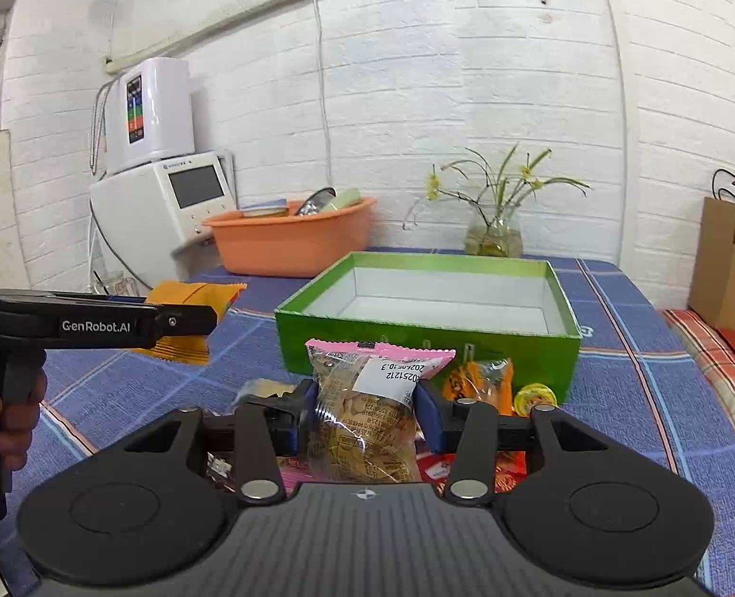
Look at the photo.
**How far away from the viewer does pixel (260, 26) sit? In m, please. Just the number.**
0.691

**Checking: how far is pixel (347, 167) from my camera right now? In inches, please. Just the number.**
30.5

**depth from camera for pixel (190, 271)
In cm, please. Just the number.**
82.5

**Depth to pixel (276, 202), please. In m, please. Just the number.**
0.730

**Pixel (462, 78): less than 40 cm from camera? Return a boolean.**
False

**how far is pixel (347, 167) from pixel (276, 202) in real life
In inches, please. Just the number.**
7.1

